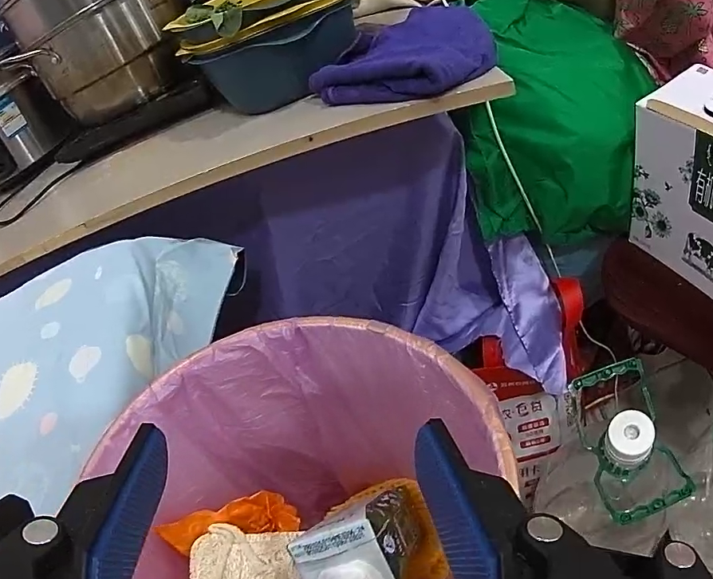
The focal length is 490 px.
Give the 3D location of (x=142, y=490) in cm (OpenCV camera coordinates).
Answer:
(-4.4, 4.2, 9.0)

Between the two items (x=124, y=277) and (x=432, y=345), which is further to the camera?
(x=124, y=277)

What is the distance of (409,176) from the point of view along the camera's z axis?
625 millimetres

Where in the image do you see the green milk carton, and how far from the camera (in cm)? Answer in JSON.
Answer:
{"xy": [360, 540], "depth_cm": 21.8}

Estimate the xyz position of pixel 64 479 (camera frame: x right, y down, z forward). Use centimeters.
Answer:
(-20.3, 13.5, 28.6)

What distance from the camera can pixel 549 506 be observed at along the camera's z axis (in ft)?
2.242

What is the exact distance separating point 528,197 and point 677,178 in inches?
8.42

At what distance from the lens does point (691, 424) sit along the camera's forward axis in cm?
84.4

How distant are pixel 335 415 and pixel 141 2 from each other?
625 millimetres

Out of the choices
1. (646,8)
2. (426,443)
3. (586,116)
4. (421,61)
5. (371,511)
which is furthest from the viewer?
(646,8)

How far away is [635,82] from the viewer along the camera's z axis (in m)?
0.602

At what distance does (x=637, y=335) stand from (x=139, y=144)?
0.974 meters

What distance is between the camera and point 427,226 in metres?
0.667

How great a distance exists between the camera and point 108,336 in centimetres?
39.5

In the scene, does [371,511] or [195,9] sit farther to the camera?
[195,9]

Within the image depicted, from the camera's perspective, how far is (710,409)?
85.3 centimetres

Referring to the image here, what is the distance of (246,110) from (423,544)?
0.518m

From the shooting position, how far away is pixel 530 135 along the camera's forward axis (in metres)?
0.581

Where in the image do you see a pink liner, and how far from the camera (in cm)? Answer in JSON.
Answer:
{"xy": [288, 365], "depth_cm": 30.6}
